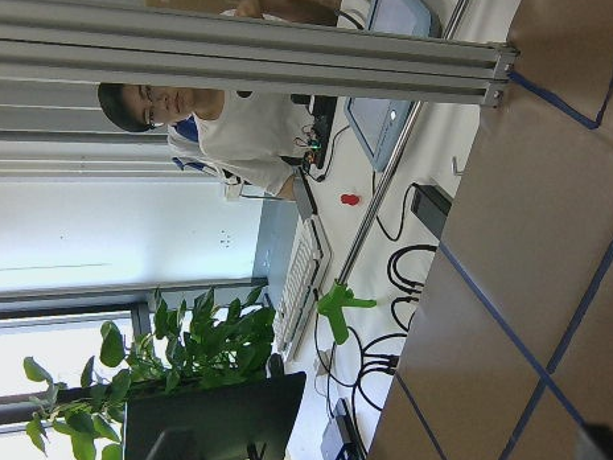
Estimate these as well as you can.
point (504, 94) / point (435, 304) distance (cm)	29.8
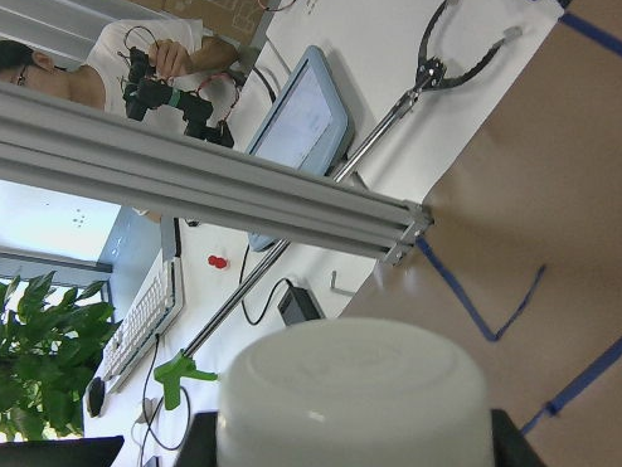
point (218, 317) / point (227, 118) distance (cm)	49.2
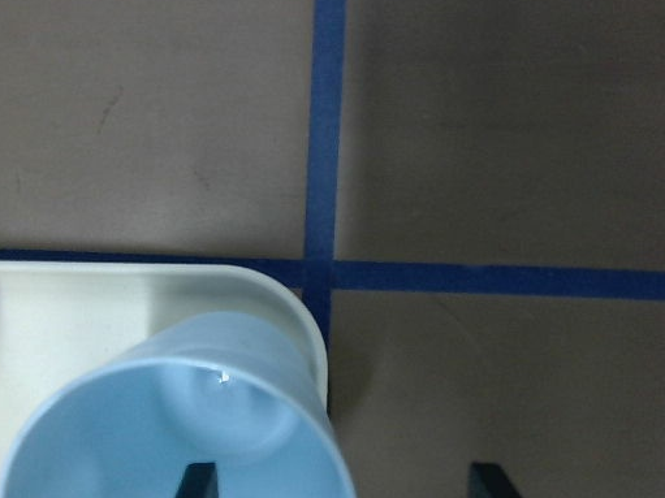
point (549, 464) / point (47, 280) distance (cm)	18.6
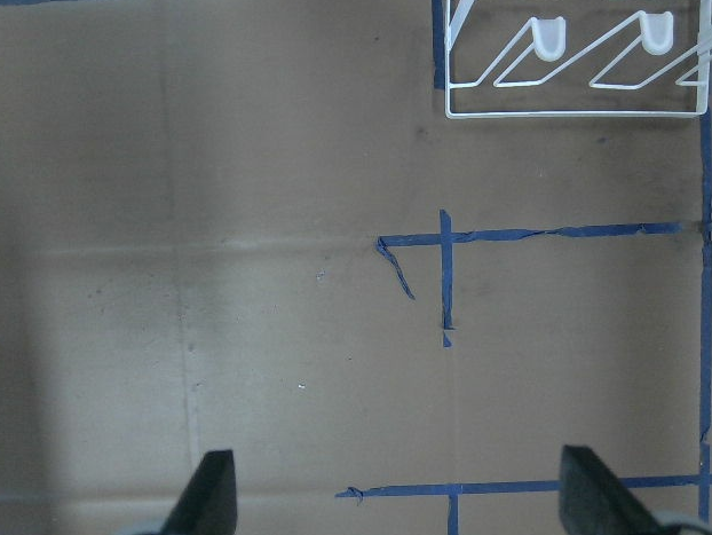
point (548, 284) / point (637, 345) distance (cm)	10.1
